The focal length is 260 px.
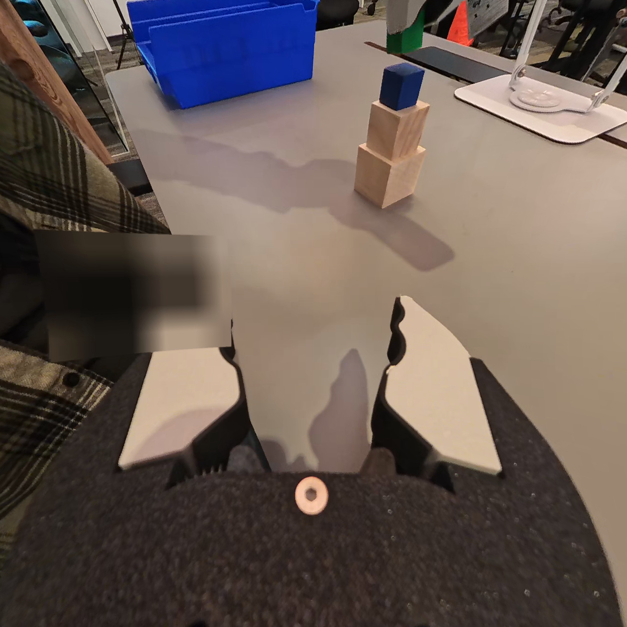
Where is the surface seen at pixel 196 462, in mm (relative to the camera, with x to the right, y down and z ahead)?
(-28, 35, 62)

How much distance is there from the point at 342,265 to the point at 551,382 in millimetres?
188

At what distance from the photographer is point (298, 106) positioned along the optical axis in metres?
0.462

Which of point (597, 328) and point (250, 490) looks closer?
point (250, 490)

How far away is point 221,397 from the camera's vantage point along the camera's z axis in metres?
0.072

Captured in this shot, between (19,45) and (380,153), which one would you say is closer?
(380,153)

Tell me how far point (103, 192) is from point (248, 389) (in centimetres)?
26.9

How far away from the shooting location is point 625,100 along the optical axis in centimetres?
43.8

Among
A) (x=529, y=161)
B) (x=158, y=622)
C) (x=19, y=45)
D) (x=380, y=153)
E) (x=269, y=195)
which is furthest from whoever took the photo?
(x=19, y=45)

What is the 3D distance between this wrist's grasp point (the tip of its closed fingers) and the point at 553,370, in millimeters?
195

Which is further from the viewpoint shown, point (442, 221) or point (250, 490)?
point (442, 221)

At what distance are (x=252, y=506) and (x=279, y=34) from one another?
2.123 feet

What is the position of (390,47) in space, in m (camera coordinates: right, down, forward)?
(0.063, -0.218, 0.216)

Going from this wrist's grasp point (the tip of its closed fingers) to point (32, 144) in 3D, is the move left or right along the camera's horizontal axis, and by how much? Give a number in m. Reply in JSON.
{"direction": "left", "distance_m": 0.242}

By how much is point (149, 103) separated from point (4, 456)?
579 mm

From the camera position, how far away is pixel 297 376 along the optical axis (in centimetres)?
20.1

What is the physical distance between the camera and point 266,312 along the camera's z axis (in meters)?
0.233

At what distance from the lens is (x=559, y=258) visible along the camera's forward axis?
0.844 ft

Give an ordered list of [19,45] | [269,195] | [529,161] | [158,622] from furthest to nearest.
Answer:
[19,45] > [529,161] > [269,195] > [158,622]

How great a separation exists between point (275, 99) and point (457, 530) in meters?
0.613

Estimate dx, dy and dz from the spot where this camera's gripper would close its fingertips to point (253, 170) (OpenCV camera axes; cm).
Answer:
(-8.1, -18.4, 21.2)

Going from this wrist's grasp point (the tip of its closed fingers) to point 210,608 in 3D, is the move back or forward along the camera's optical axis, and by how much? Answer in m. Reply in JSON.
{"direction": "back", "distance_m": 0.107}

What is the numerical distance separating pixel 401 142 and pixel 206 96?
0.407 metres

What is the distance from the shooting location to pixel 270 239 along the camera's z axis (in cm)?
28.3

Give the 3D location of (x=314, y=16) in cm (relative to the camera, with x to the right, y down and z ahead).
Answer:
(0.2, -50.8, 45.0)

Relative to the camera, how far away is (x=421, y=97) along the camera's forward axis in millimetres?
465

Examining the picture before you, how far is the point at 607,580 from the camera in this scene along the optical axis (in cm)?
4.3
